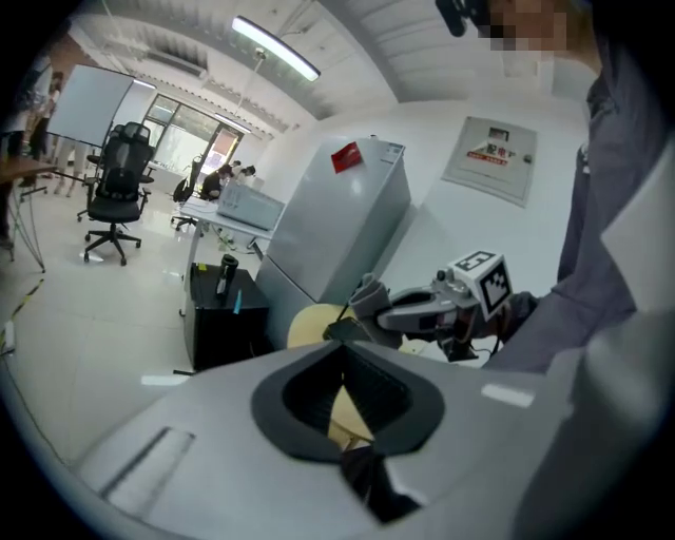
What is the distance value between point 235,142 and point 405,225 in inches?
201.32

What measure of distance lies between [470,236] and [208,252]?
270.0cm

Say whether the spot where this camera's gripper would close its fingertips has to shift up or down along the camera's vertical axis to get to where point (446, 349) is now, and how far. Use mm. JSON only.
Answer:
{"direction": "down", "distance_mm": 66}

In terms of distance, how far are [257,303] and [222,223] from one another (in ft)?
1.74

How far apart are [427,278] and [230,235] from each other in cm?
285.8

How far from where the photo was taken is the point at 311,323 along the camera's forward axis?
522 millimetres

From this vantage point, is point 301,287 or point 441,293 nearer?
point 441,293

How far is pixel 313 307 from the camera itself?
628mm

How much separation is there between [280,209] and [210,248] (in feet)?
5.42

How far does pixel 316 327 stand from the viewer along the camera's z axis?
20.24 inches

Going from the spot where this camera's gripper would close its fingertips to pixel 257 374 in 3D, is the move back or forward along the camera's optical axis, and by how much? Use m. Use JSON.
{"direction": "back", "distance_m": 0.050}

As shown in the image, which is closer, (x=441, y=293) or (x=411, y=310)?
(x=411, y=310)

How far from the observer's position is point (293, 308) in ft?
2.64

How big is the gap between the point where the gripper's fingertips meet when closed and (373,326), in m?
0.10

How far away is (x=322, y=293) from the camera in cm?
73.3

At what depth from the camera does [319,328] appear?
518mm

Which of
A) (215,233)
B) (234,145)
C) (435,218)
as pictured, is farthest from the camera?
(234,145)

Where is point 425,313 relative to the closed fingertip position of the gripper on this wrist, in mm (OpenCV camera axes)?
(98, 3, 68)

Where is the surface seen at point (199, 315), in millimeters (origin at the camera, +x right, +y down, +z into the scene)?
(-610, 212, 552)

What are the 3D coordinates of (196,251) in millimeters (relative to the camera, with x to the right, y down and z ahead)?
(-1881, -213, 1690)

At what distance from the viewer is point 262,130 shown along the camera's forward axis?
3324mm

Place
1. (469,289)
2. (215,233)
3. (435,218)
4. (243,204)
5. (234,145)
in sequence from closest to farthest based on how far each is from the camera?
(469,289) < (435,218) < (243,204) < (215,233) < (234,145)

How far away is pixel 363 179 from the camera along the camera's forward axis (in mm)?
661

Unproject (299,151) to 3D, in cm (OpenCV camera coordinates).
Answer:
(-71.3, -207.3, 242.4)

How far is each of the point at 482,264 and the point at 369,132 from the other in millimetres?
2056

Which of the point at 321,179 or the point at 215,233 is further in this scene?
the point at 215,233

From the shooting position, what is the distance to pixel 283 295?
0.85 meters
